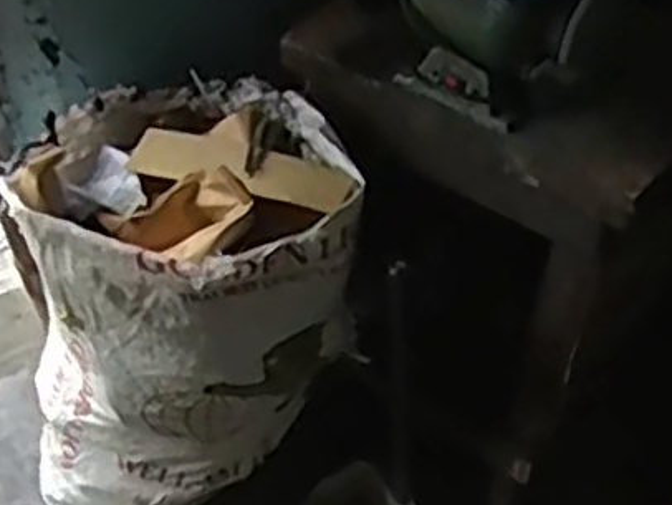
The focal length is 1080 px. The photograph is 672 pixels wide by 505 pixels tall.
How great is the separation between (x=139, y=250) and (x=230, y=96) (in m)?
0.28

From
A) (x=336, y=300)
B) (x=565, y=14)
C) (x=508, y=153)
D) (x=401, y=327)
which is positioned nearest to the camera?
(x=565, y=14)

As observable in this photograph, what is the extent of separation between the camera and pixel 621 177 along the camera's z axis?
117.6 centimetres

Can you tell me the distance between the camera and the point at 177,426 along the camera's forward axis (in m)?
1.42

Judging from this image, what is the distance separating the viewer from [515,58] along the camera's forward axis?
1134 millimetres

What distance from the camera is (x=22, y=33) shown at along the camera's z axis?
1.39 metres

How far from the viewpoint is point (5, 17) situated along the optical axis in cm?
136.8

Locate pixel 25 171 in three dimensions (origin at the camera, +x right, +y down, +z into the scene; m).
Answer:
(-0.364, -0.095, 1.277)

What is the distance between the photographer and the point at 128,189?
136.2 cm

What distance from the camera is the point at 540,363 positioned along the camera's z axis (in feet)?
5.01

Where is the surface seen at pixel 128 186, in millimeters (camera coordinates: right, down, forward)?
(-261, -83, 1363)

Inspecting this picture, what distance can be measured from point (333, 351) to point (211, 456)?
23.3cm

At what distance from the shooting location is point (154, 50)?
4.819ft

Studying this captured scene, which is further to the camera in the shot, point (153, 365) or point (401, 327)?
point (401, 327)

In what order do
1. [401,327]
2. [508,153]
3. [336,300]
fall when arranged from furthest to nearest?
[401,327] → [336,300] → [508,153]

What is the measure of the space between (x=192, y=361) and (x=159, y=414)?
0.12m

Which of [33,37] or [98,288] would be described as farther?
[33,37]

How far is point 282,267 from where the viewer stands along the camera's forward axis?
4.097 feet

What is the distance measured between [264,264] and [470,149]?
0.28 meters

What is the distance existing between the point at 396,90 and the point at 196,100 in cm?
27.2

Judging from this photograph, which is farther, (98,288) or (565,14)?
(98,288)

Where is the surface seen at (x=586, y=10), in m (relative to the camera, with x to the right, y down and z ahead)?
(0.258, -0.249, 1.107)

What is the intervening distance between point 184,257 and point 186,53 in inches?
15.11
